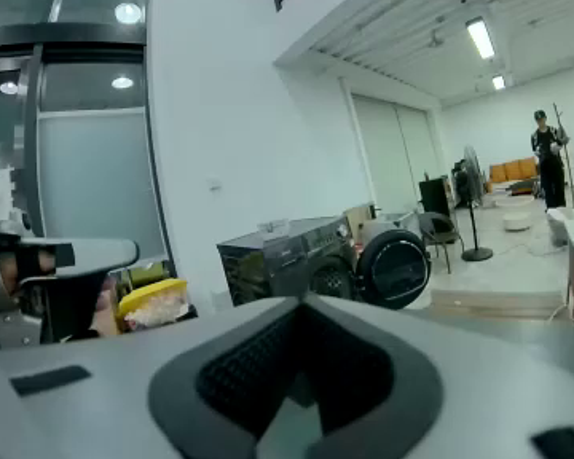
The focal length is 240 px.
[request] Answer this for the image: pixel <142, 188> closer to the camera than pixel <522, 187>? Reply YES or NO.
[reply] YES
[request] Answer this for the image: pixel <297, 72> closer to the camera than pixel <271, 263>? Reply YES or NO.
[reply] NO
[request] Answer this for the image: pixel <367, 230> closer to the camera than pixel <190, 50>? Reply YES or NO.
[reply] NO
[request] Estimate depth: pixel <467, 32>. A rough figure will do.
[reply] 193 centimetres
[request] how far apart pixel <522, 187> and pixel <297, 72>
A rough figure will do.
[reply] 494 centimetres
